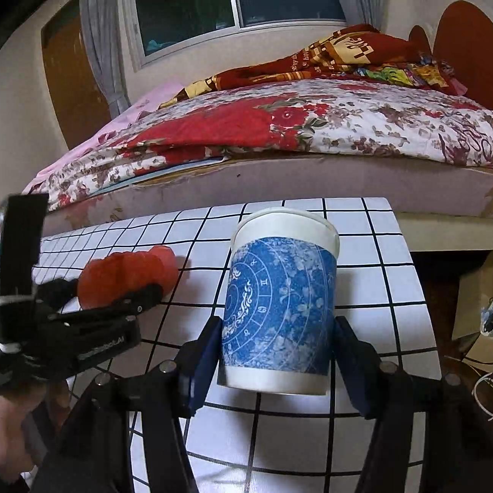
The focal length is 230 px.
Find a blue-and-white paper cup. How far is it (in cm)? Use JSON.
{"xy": [278, 321], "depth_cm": 9.2}
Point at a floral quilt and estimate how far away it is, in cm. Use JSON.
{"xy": [312, 115], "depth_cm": 27.1}
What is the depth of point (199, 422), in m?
0.12
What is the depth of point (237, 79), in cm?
84.8
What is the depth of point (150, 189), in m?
0.32
